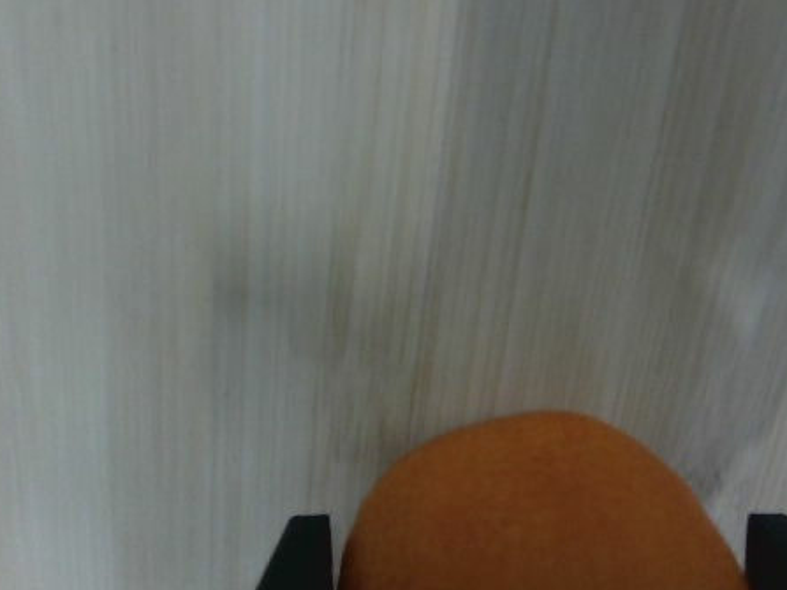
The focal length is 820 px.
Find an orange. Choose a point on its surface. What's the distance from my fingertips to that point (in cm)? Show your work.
Where the fingertips would meet: pixel (534, 548), depth ≈ 16.0 cm
Orange: pixel (530, 543), depth ≈ 12.6 cm
Ahead = object depth − fingertip depth = 12.6 − 16.0 = -3.4 cm
Right of the fingertips ≈ -0.3 cm
Down from the fingertips ≈ -1.3 cm
Distance = √(ahead² + right² + down²) = √((-3.4)² + (-0.3)² + (-1.3)²) = 3.7 cm
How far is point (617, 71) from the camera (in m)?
0.142
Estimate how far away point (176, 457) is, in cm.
16.0
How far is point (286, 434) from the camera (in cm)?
16.1
